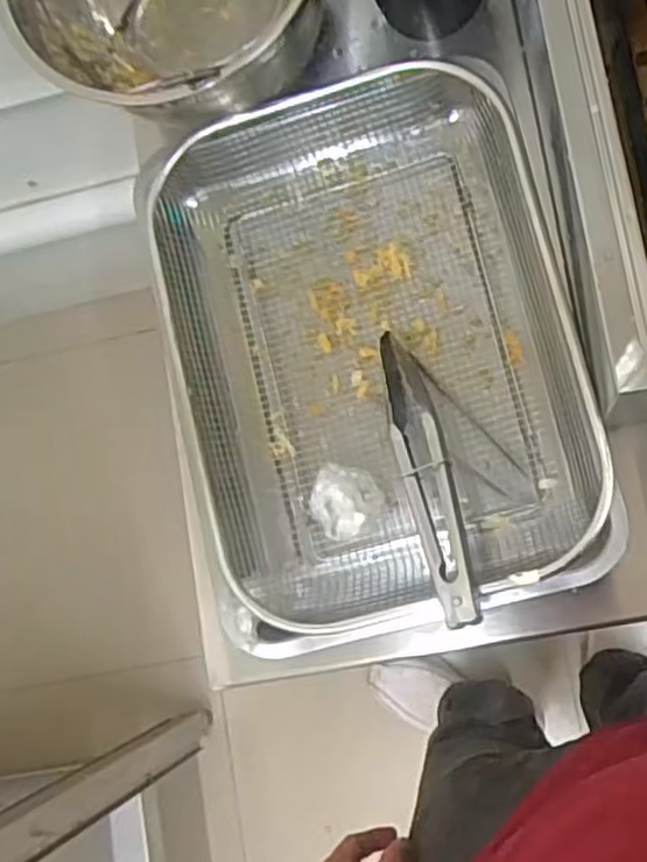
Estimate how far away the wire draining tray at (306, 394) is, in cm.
58.7
